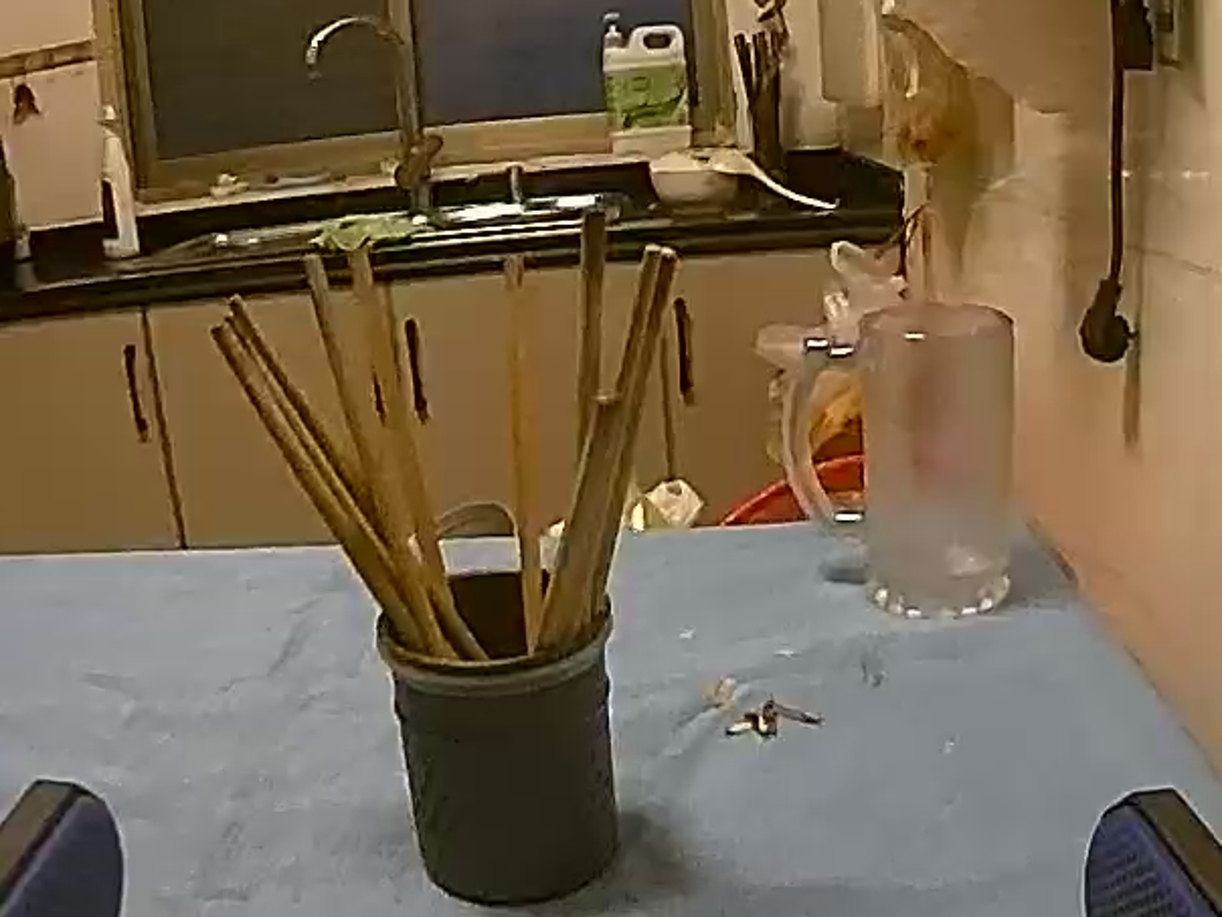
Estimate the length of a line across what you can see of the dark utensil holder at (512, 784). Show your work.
Actual span ≈ 12.3 cm
Edges: (482, 571), (543, 900)
Apparent span = √((543 − 482)² + (900 − 571)²) = 335 px
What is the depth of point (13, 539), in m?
1.81
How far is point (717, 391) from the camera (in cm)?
169.9
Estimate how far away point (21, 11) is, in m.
2.11
